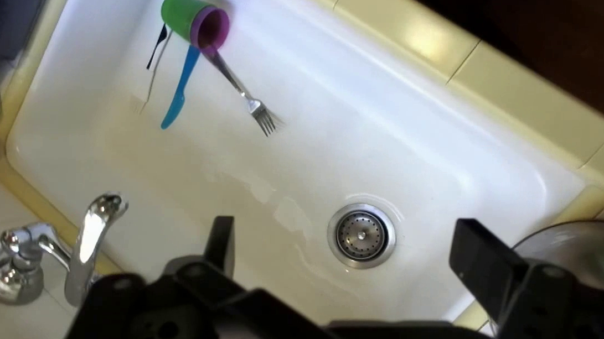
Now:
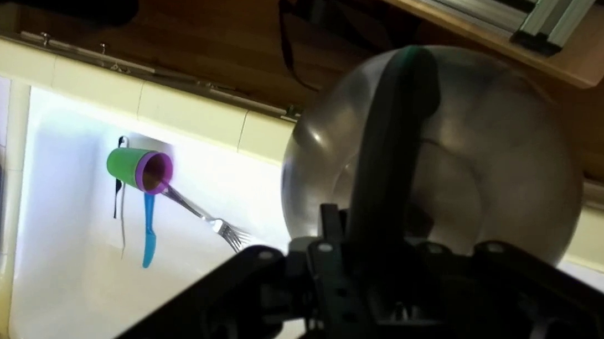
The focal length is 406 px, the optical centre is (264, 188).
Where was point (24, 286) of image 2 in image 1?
[37, 99]
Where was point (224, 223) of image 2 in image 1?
[262, 105]
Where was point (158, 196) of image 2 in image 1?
[201, 59]
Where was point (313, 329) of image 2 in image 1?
on the gripper
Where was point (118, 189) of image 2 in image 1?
[160, 40]
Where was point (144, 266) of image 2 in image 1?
[162, 127]
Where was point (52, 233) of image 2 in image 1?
[82, 55]
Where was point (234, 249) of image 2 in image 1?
[266, 135]
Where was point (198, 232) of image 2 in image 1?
[231, 108]
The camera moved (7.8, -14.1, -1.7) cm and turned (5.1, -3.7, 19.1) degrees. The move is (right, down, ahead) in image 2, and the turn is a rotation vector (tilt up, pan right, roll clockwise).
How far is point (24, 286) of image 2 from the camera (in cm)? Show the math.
In image 1: (37, 99)
Lens distortion: small
With the camera's turn undone = (37, 99) rotated by (-5.1, 3.7, -19.1) degrees = (61, 209)
Shift in y = 209 − 286 = -77 px
Pixels from centre = 209 − 188 = 21 px
Depth = (focal length × move down − pixels from centre × move ahead) ÷ shift = (406 × (-14.1) − 21 × (-1.7)) ÷ (-77) = (-5724.6 − (-35.7)) ÷ (-77) = -5688.9 ÷ (-77) = 73.9 cm
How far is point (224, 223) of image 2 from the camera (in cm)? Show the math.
In image 1: (262, 105)
Lens distortion: small
With the camera's turn undone = (262, 105) rotated by (-5.1, 3.7, -19.1) degrees = (267, 142)
Shift in y = 142 − 223 = -81 px
Pixels from centre = 142 − 188 = -46 px
Depth = (focal length × move down − pixels from centre × move ahead) ÷ shift = (406 × (-14.1) − (-46) × (-1.7)) ÷ (-81) = (-5724.6 − 78.2) ÷ (-81) = -5802.8 ÷ (-81) = 71.6 cm
